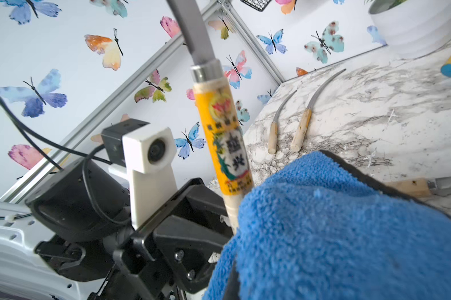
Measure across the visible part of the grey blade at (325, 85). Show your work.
Physical span ≈ 14.0 cm
Edges: (307, 107), (338, 71)
Apparent span = √((338 − 307)² + (107 − 71)²) = 48 px
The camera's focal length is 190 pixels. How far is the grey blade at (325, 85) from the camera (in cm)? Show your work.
Depth = focal length × physical span / apparent span = 190 × 14.0 / 48 = 55.4 cm
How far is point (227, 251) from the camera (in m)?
0.081
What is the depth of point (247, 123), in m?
0.831
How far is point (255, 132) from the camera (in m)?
0.695
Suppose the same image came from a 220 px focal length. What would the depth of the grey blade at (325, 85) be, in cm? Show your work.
Depth = focal length × physical span / apparent span = 220 × 14.0 / 48 = 64.2 cm
